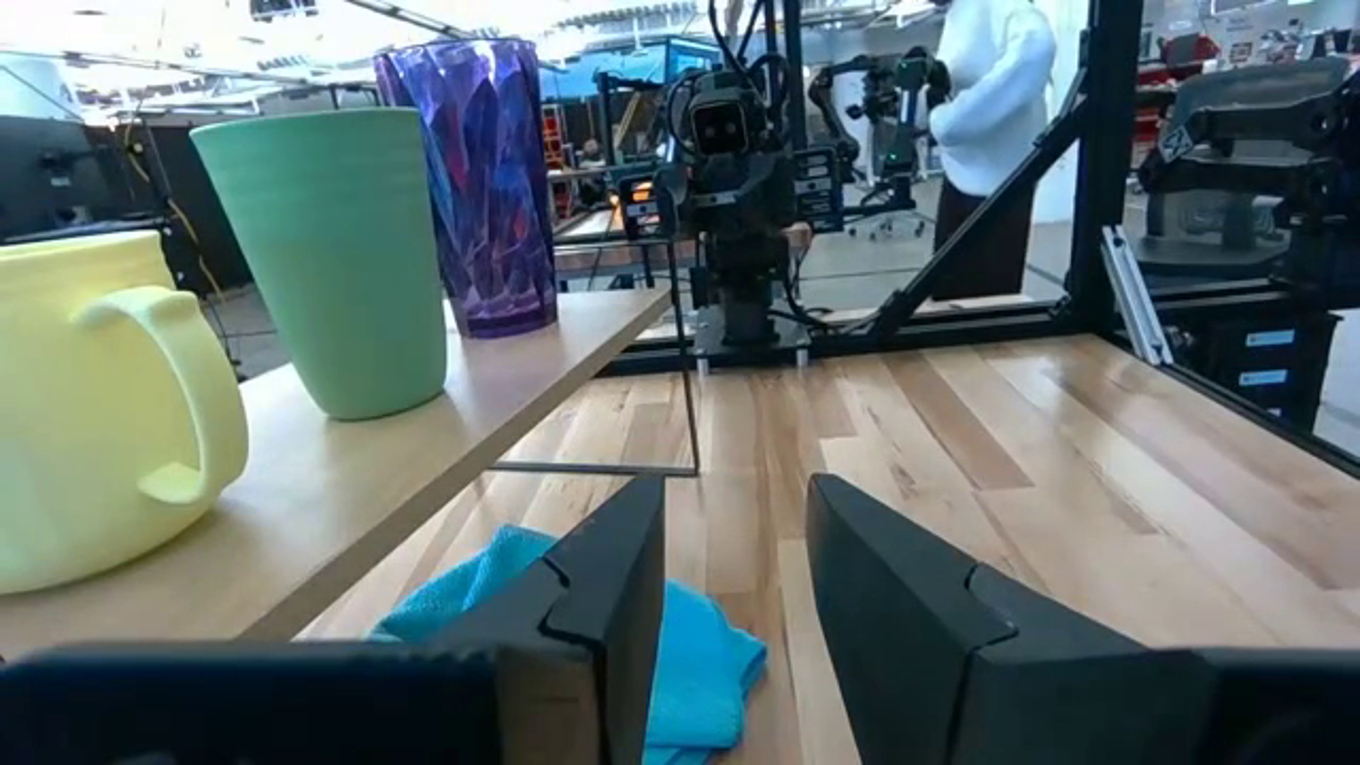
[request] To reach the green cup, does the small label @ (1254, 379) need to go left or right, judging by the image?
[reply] left
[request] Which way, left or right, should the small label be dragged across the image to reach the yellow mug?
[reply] left
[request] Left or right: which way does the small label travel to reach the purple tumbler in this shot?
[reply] left
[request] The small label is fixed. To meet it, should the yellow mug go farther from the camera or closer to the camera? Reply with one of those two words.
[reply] farther
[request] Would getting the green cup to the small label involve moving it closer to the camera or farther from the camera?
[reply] farther
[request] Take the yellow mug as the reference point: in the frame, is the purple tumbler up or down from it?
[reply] up
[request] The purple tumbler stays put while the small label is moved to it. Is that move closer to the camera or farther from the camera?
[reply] closer
